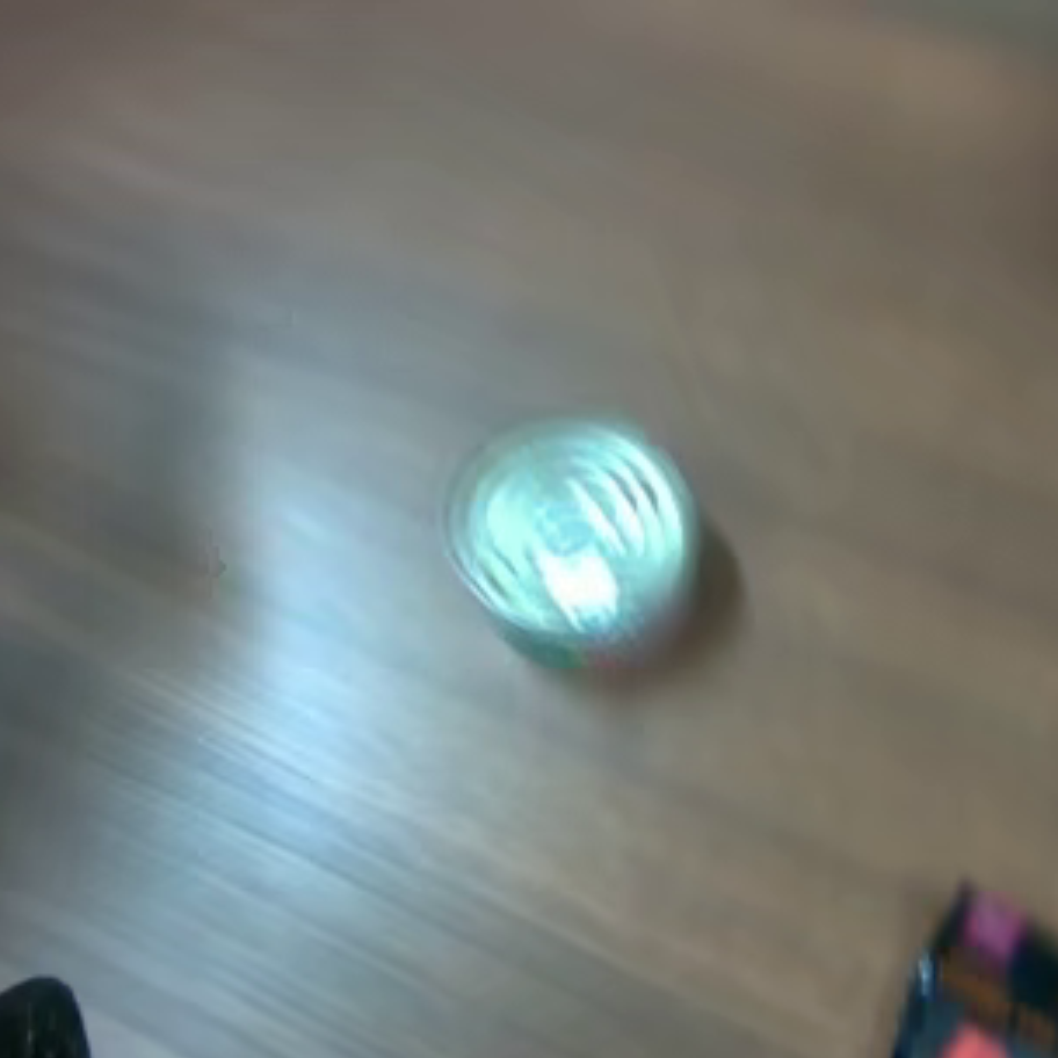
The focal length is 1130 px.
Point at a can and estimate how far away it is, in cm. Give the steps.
Pixel: (569, 523)
Edge pixels: (450, 544), (697, 544)
Size in the image = 697 − 450 = 247 px
Physical size ≈ 7.6 cm
Distance from the camera = focal length × physical size / size in the image = 1130 × 7.6 / 247 = 34.8 cm
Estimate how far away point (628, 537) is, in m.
0.345
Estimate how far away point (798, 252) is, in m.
0.420
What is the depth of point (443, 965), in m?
0.333
